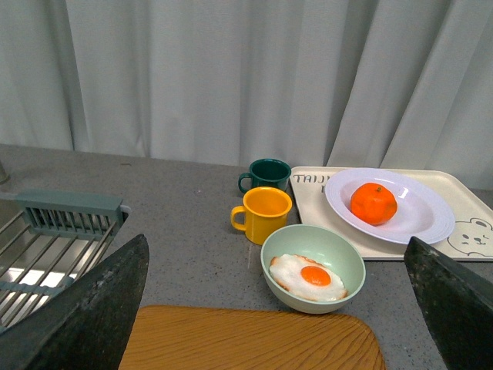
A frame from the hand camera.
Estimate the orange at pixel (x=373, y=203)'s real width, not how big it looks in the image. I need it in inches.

3.0 in, roughly.

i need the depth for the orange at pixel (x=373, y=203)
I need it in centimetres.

Depth: 52.2 cm.

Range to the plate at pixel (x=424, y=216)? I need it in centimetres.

Approximately 57.5 cm.

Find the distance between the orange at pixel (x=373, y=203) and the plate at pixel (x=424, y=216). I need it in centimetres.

13.2 cm or so.

